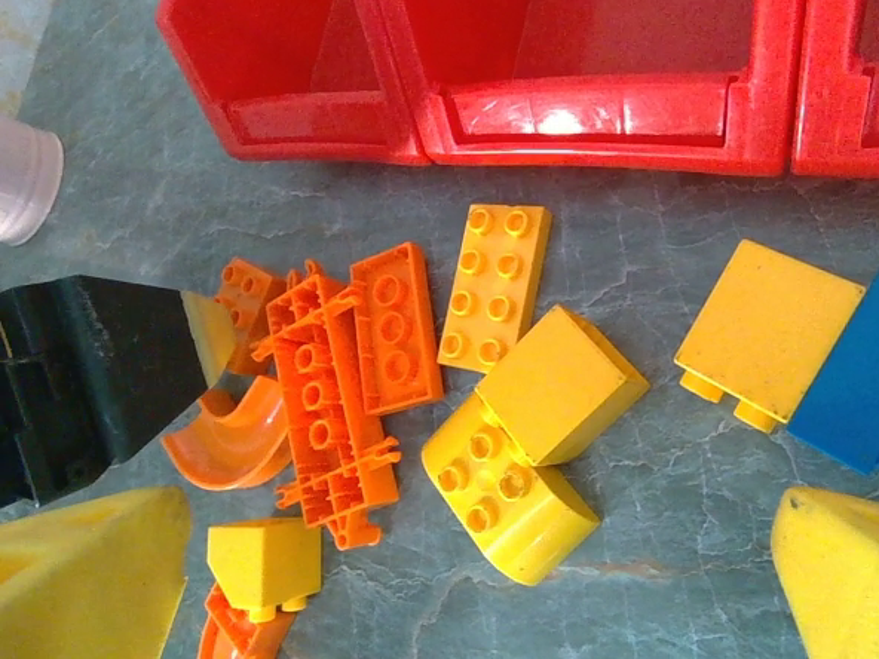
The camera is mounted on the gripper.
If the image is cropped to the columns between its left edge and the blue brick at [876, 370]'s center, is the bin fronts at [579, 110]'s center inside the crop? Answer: Yes
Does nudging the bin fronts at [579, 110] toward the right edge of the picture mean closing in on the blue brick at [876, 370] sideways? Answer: Yes
